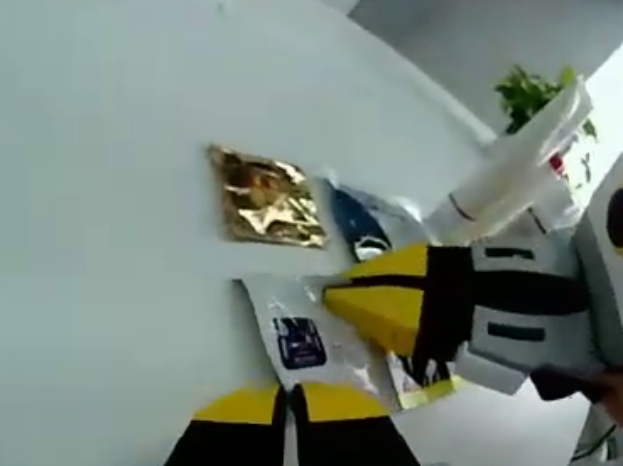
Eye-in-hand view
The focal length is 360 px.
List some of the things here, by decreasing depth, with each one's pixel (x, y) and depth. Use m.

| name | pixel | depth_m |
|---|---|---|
| green potted plant | [522, 93] | 0.782 |
| gold foil packet | [264, 200] | 0.188 |

